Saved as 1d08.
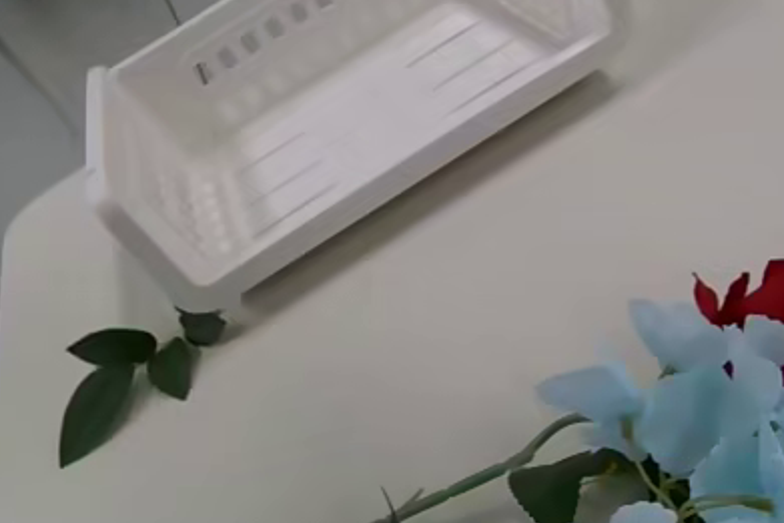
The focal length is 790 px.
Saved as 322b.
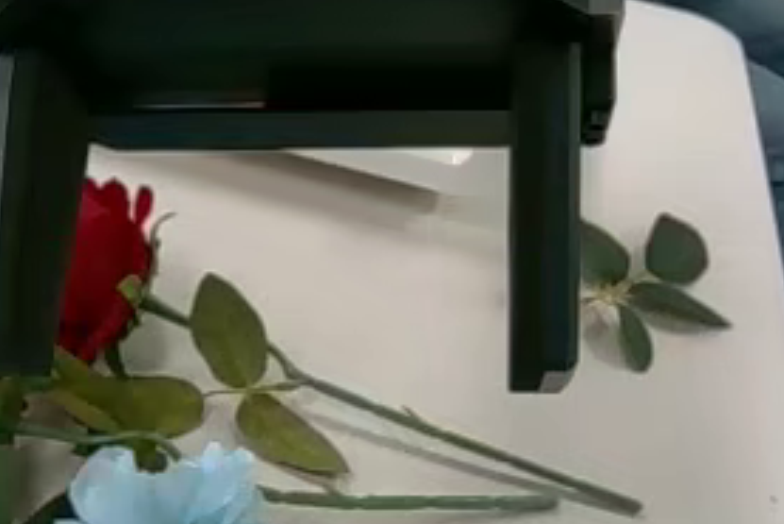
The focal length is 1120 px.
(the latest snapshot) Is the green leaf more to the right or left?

left

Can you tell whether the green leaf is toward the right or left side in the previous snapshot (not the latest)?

left

